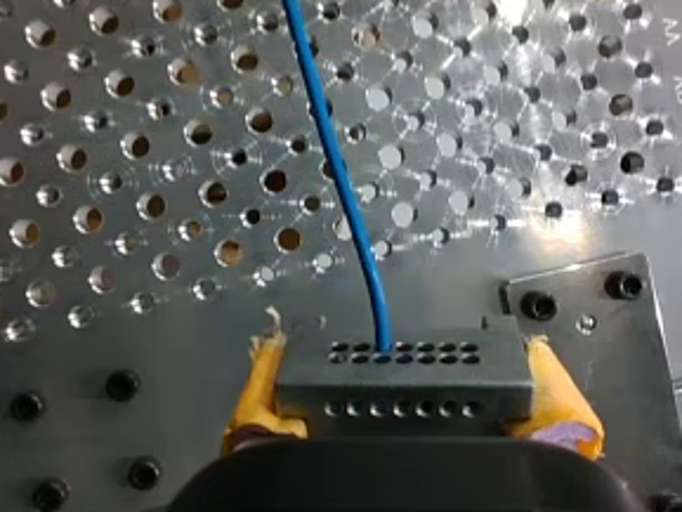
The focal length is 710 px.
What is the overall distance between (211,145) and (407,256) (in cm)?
7.4

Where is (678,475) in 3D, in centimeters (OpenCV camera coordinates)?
(11.8, 7.7, 24.0)

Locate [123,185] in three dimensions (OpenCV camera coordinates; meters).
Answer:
(-0.070, -0.023, 0.235)

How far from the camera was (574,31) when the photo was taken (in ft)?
0.78

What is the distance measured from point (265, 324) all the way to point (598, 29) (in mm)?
150

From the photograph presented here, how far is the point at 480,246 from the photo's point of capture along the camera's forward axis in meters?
0.24

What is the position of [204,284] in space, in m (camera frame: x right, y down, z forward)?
(-0.045, 0.009, 0.238)

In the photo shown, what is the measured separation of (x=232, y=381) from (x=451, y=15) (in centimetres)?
14.2

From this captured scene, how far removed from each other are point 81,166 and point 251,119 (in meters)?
0.06

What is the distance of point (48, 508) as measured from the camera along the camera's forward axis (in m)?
0.24

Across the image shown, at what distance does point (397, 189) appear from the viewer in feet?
0.78

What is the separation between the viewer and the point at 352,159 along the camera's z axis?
237 millimetres

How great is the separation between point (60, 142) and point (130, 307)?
57mm

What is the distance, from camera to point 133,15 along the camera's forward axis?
0.23m

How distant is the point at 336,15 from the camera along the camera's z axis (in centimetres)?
23.7

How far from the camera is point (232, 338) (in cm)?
23.8

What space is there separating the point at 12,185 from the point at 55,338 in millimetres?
50

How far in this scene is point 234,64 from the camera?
23.8cm
